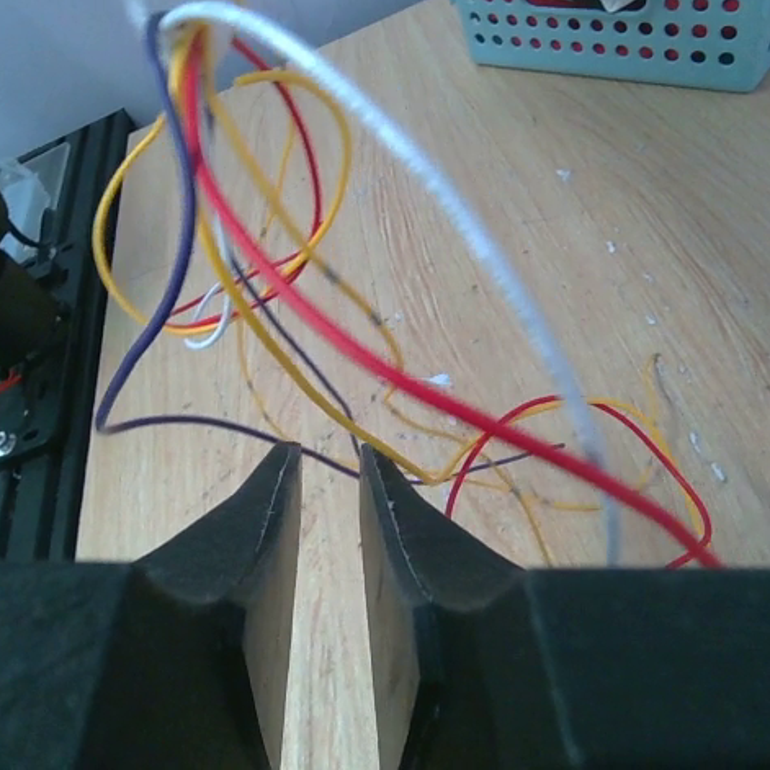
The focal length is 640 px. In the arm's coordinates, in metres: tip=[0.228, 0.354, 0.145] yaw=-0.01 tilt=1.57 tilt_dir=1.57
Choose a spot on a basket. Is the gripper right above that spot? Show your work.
Basket: pixel (689, 35)
Going straight down, the gripper lands at: (460, 637)
Error right in the image ≈ 0.170 m
Error up in the image ≈ 0.289 m
Image right, in the arm's axes = (cos(yaw), sin(yaw)) = (cos(-0.01), sin(-0.01)) = (1.000, -0.010)
Image up, in the arm's axes = (-sin(yaw), cos(yaw)) = (0.010, 1.000)
Move = error right × image right + error up × image up = 0.170 × (1.000, -0.010) + 0.289 × (0.010, 1.000) = (0.173, 0.287) m
Goal = tip + move = (0.228, 0.354) + (0.173, 0.287) = (0.401, 0.641) m
Distance to move = √(0.173² + 0.287²) = 0.335 m
Lined up (within 0.02 m)? 0.335 ≥ 0.02, so no
